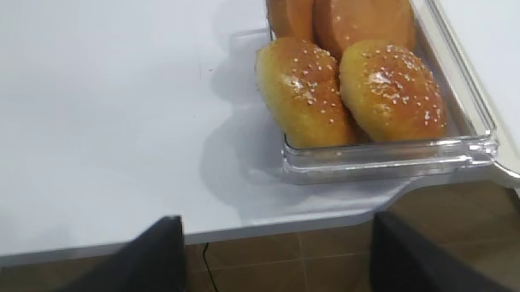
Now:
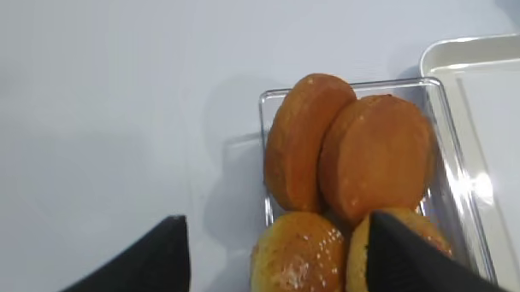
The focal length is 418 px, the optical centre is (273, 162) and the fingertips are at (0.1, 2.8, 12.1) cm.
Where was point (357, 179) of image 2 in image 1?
[349, 20]
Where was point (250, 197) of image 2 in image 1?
[253, 71]
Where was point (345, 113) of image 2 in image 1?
out of view
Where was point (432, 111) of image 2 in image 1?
out of view
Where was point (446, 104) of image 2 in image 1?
out of view
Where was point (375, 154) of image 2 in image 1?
[363, 3]
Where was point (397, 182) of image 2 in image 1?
[383, 33]
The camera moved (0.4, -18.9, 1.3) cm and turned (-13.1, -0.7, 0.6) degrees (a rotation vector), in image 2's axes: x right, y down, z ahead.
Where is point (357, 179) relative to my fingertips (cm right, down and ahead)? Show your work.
Match in image 1: (349, 20)
Lens distortion: small
Corrected for the turn = (349, 20) rotated by (13.1, 0.7, -0.6) degrees = (361, -99)
Parallax in y = -99 - 179 = -278 px
Pixels from centre = -99 - 162 = -261 px
Depth = (focal length · move down - pixels from centre · move ahead) / parallax = (418 · (-18.9) - (-261) · 1.3) / (-278) = (-7900.2 - (-339.3)) / (-278) = -7560.9 / (-278) = 27.2 cm
Right of the camera = (x - centre x) · depth / focal length = (357 - 273) · 27.2 / 418 = 5.5 cm
Down from the camera = (y - centre y) · depth / focal length = (179 - 162) · 27.2 / 418 = 1.1 cm
From the fingertips = (right, down, depth) - fingertips = (5.5, 1.1, 27.2) - (0.1, 2.8, 12.1) = (5.4, -1.7, 15.1) cm
Would closing now pinch that exact spot? no
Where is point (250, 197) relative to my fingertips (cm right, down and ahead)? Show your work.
Match in image 1: (253, 71)
Lens distortion: small
Corrected for the turn = (253, 71) rotated by (13.1, 0.7, -0.6) degrees = (255, -36)
Parallax in y = -36 - 197 = -233 px
Pixels from centre = -36 - 162 = -198 px
Depth = (focal length · move down - pixels from centre · move ahead) / parallax = (418 · (-18.9) - (-198) · 1.3) / (-233) = (-7900.2 - (-257.4)) / (-233) = -7642.8 / (-233) = 32.8 cm
Right of the camera = (x - centre x) · depth / focal length = (250 - 273) · 32.8 / 418 = -1.8 cm
Down from the camera = (y - centre y) · depth / focal length = (197 - 162) · 32.8 / 418 = 2.7 cm
From the fingertips = (right, down, depth) - fingertips = (-1.8, 2.7, 32.8) - (0.1, 2.8, 12.1) = (-1.9, -0.1, 20.7) cm
Would closing now pinch that exact spot? no
